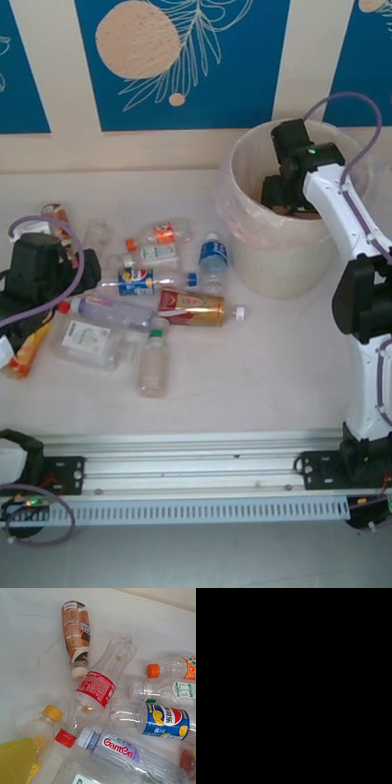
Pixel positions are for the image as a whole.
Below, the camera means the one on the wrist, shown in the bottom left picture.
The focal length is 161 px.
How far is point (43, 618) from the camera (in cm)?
37.9
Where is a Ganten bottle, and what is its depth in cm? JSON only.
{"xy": [124, 749], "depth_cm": 24.1}
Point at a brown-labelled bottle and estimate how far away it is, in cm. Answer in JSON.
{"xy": [75, 633], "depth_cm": 31.5}
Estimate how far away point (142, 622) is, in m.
0.433
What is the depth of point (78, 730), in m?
0.255
